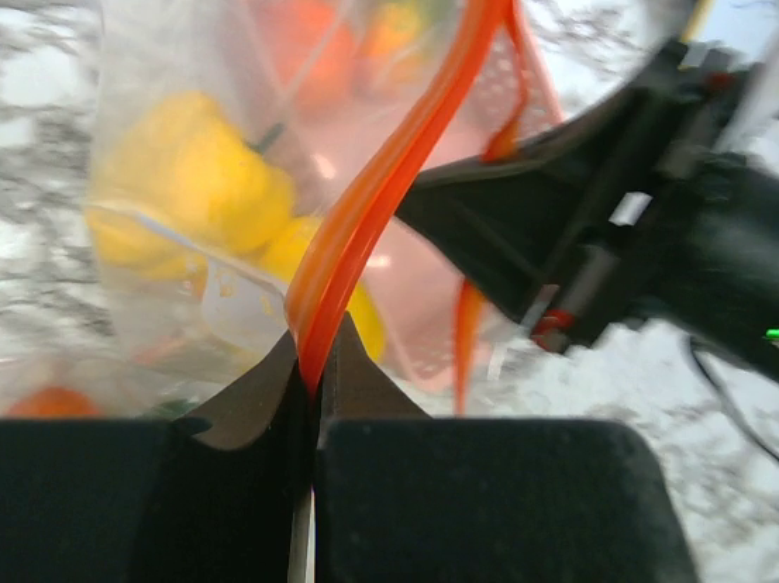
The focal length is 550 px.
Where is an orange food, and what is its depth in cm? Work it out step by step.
Position in the image: (51, 403)
Endpoints: (16, 403), (93, 403)
Apparent span = 93 - 16 = 77 px
Real span ≈ 4.6 cm
Depth = focal length · real span / apparent span = 550 · 4.6 / 77 = 32.9 cm
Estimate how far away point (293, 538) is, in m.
0.069
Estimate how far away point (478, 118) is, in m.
0.473
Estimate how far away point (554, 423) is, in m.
0.033
